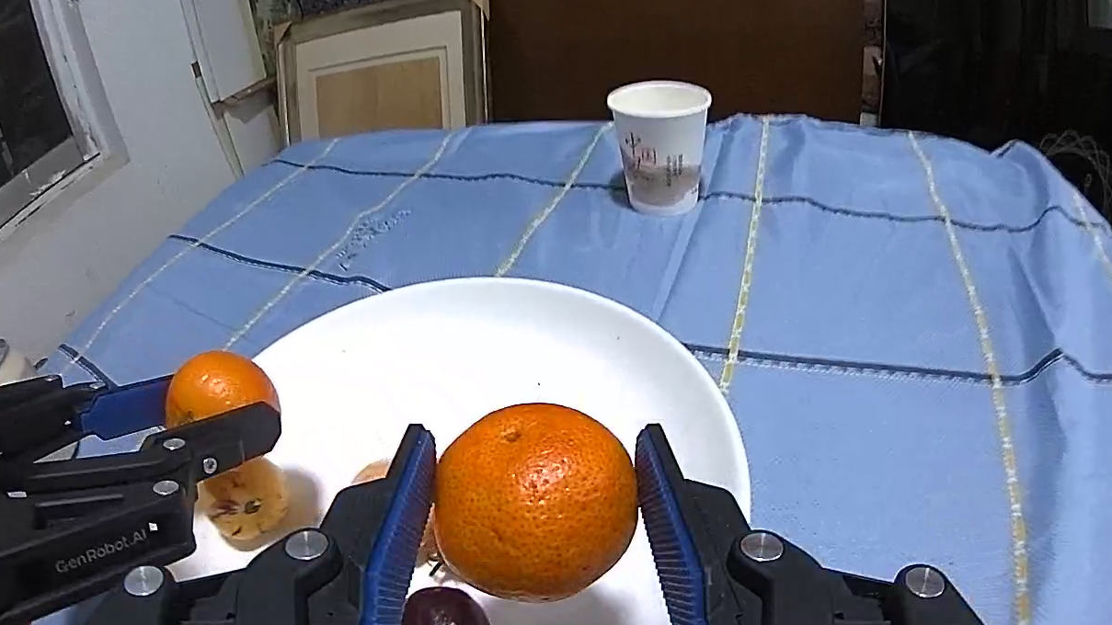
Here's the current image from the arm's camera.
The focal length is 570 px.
If someone who confuses left with right were asked to point at the object on the left here, which would they point at, the smooth orange fruit at x=219, y=380 or the paper cup at x=659, y=115? The paper cup
Does nudging the smooth orange fruit at x=219, y=380 on its left side, as the camera sees it, move it farther or closer, relative to the paper cup at x=659, y=115? Closer
